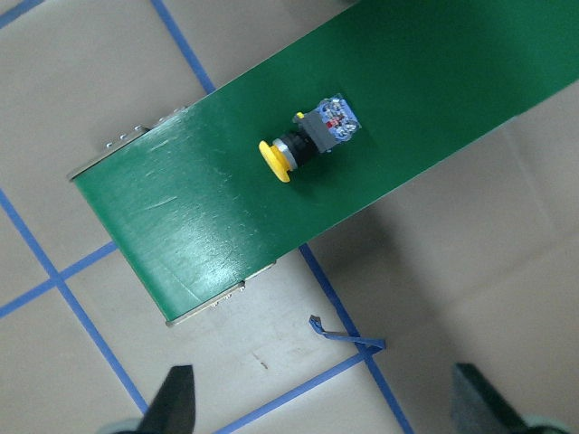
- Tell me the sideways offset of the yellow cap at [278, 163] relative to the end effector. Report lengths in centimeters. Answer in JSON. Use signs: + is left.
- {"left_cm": 2.3}
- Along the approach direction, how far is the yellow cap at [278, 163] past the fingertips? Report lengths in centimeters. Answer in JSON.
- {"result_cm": 18.0}
